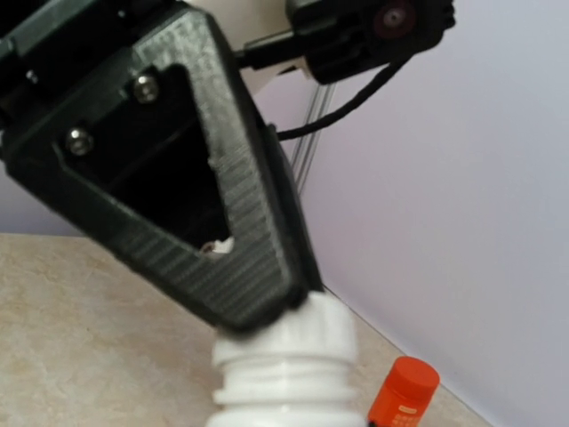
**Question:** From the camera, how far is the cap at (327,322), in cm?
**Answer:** 8.3

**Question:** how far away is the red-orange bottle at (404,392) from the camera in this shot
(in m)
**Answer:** 0.423

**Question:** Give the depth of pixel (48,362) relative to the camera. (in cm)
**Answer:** 43.4

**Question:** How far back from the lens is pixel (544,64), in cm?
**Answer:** 57.3

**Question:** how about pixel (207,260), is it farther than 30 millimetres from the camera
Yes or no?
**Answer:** Yes.

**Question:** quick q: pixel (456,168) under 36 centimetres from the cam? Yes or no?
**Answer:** No.

